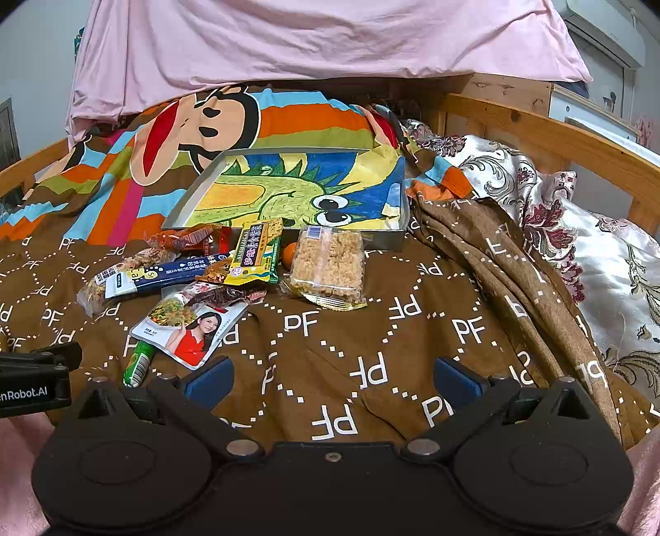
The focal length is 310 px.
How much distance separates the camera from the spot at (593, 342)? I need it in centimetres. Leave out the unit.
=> 18.8
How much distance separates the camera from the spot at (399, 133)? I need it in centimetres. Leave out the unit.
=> 59.6
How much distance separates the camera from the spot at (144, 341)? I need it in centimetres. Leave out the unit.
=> 24.9
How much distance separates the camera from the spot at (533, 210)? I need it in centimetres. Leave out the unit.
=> 29.9
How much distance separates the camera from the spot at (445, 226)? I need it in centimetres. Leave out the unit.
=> 37.8
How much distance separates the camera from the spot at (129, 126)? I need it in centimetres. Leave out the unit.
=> 61.8
